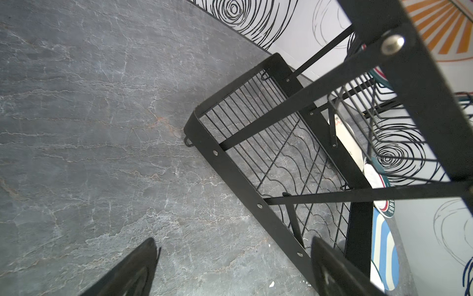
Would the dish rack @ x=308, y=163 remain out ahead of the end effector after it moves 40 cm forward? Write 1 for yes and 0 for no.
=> 0
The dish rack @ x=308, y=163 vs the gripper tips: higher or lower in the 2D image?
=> higher
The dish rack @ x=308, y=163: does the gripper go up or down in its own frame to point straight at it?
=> down
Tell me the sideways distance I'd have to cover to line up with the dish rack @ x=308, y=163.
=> right 17.4 cm
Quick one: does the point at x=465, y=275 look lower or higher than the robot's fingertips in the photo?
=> lower
